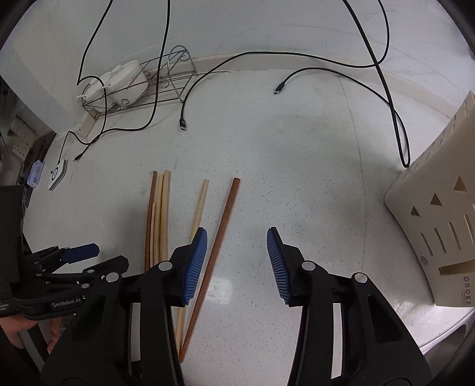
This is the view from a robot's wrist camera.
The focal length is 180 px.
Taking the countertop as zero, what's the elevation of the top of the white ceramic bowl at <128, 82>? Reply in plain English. It reaches 9.3 cm.
